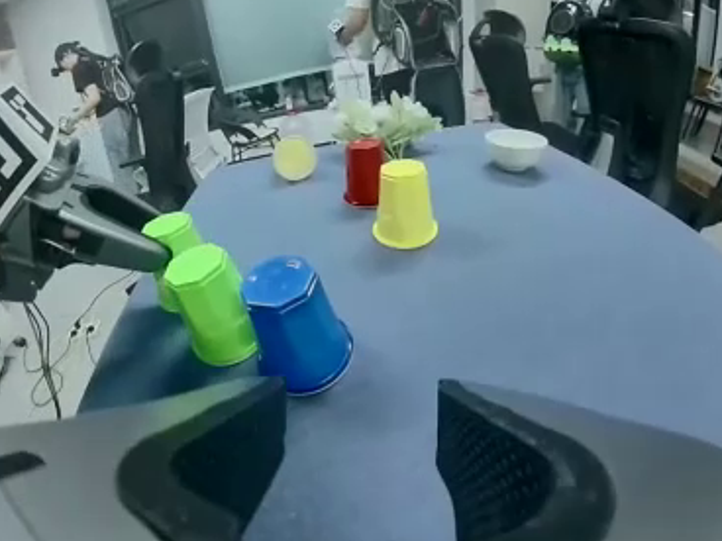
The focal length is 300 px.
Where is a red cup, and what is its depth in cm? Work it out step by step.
Pixel: (361, 151)
Edges: (361, 206), (365, 140)
Apparent size = √((365 - 361)² + (206 - 140)²) = 66 px
True size ≈ 8.8 cm
Depth = focal length · true size / apparent size = 300 · 8.8 / 66 = 40.0 cm
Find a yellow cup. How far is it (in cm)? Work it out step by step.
Pixel: (407, 224)
Edges: (379, 203), (430, 203)
Apparent size = 430 - 379 = 51 px
True size ≈ 5.4 cm
Depth = focal length · true size / apparent size = 300 · 5.4 / 51 = 31.8 cm
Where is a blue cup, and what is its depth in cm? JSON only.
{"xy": [307, 344], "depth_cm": 17.8}
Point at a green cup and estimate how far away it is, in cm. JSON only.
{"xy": [205, 283], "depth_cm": 19.1}
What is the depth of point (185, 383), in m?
0.20
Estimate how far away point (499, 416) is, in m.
0.06
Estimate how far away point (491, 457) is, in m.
0.06
